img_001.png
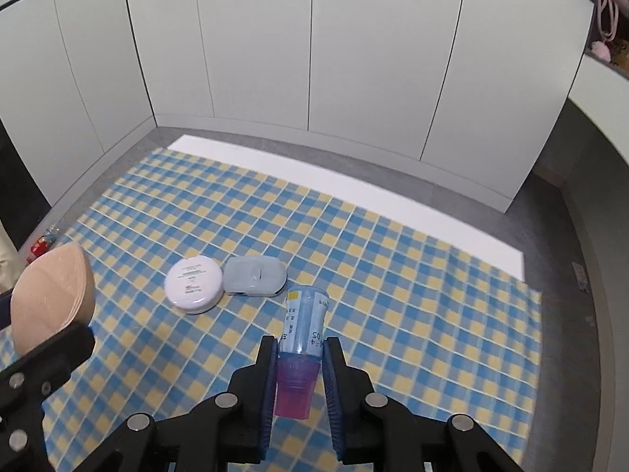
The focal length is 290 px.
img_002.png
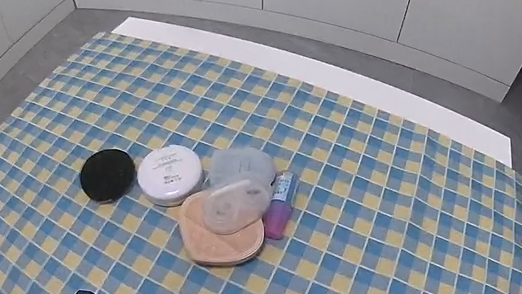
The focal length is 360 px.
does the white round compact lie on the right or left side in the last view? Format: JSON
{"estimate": "left"}
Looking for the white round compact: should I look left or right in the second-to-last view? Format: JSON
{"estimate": "left"}
